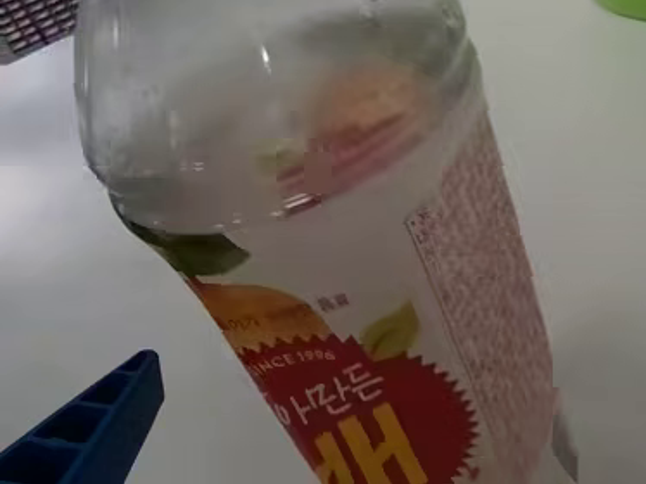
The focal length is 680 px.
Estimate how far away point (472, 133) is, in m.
0.109
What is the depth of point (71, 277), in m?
0.350
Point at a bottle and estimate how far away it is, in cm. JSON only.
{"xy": [251, 71], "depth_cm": 9.0}
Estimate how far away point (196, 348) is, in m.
0.281
